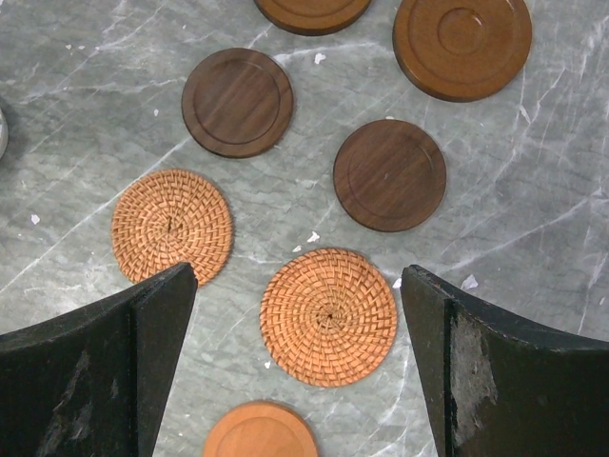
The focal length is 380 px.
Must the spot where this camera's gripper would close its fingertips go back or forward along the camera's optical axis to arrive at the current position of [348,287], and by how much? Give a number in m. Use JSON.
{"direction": "forward", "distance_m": 0.144}

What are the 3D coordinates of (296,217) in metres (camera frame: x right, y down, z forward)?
(-0.012, -0.007, 0.301)

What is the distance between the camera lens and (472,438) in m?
0.09

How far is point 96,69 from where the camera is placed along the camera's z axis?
30.7 centimetres

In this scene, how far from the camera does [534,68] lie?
0.31 m

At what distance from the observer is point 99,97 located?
0.31 m

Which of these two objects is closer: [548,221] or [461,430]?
[461,430]

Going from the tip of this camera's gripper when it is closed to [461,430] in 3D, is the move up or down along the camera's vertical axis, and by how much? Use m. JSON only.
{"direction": "down", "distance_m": 0.033}

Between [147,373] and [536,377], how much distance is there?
0.10 m

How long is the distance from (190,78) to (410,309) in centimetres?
26.0

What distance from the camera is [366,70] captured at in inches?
12.05

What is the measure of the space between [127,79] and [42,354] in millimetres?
299

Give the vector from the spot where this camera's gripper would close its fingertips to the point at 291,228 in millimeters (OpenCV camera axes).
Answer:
(-13, -15, 151)

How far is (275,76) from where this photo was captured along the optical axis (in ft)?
0.98

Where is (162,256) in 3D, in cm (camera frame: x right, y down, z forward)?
(-11.8, 2.4, 29.5)

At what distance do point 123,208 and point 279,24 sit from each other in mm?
194

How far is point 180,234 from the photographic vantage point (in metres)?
0.30

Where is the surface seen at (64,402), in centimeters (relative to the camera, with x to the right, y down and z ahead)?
(-4.8, 3.4, 7.2)

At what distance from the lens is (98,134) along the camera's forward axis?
0.30 meters

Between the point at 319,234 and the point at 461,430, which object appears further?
the point at 319,234

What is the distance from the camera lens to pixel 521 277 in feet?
0.98

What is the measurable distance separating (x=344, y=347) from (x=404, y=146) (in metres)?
0.17

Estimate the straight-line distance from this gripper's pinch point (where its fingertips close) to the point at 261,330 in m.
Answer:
0.16

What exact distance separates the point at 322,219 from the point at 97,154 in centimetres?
19.1
